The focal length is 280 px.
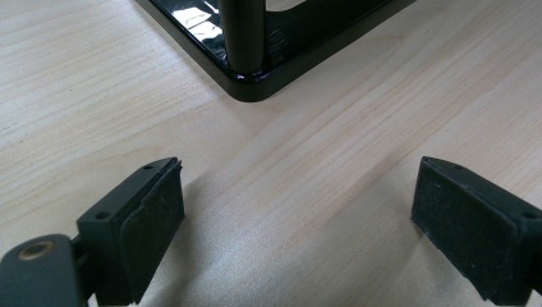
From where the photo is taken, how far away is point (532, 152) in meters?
0.111

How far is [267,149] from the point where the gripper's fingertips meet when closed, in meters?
0.014

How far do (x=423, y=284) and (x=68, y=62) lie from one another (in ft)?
0.587

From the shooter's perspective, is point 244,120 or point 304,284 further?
point 244,120

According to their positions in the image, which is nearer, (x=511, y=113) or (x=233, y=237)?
(x=233, y=237)

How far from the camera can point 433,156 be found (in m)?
0.112

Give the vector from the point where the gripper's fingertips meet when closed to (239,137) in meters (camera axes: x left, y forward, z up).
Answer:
(0.023, 0.003, 0.013)

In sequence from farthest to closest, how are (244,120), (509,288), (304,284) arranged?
(244,120)
(304,284)
(509,288)

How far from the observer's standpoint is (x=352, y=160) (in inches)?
4.35

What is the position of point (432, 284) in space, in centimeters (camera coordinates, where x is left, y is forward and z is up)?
(-5.4, 9.1, -4.4)

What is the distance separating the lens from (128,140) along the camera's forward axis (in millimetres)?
114

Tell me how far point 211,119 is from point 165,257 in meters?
0.057

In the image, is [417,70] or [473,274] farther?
[417,70]

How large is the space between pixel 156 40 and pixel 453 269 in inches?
6.38

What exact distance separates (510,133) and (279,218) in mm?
104

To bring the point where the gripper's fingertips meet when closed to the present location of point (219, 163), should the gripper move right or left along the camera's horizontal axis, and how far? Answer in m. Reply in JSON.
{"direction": "left", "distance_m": 0.031}

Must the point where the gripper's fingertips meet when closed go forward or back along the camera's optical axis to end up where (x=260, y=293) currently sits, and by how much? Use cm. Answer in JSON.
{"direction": "back", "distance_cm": 2.3}

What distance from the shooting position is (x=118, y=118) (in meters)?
0.119

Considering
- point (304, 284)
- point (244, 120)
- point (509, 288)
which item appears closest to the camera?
point (509, 288)

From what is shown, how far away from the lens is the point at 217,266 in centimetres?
9.3

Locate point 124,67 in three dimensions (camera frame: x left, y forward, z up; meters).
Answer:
(0.070, 0.133, 0.041)

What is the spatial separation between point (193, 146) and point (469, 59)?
139mm

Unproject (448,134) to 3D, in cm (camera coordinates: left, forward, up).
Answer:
(-7.5, 11.6, 0.8)

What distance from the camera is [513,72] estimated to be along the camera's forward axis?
0.132 m

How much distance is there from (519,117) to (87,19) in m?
0.217

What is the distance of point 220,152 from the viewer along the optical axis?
0.366ft

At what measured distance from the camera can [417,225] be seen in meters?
0.099
